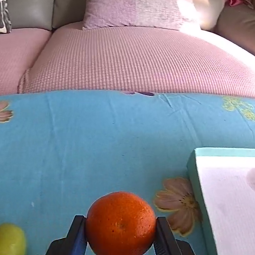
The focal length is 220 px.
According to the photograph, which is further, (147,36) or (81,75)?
(147,36)

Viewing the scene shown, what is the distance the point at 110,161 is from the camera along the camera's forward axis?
0.837ft

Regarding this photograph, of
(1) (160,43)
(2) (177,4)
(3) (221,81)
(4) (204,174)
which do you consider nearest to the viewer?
(4) (204,174)

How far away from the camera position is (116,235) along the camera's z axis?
0.310 ft

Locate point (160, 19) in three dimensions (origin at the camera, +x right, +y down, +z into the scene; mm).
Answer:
(112, -367, 671)

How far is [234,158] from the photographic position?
25.3cm

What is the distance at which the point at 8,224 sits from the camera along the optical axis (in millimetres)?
160

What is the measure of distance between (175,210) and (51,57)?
1.447 feet

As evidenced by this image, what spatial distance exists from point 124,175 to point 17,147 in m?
0.143

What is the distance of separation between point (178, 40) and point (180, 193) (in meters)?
0.511

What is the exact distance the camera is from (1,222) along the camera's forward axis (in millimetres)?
177

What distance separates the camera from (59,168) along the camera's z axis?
0.786ft

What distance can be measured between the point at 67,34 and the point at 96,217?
66.4cm

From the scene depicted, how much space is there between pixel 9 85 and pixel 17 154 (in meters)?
0.253

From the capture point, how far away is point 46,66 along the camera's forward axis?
458mm

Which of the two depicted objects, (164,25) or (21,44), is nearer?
(21,44)

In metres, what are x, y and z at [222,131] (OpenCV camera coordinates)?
(0.147, 0.002, 0.319)

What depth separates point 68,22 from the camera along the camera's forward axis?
2.657ft

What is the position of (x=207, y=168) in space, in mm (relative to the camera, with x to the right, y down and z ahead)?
(99, 48, 254)

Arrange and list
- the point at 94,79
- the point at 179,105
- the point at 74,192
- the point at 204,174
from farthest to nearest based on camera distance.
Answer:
the point at 94,79, the point at 179,105, the point at 204,174, the point at 74,192

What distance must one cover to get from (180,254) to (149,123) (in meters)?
0.244

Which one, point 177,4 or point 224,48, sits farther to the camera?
point 177,4

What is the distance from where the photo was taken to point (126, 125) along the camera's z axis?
0.304 m
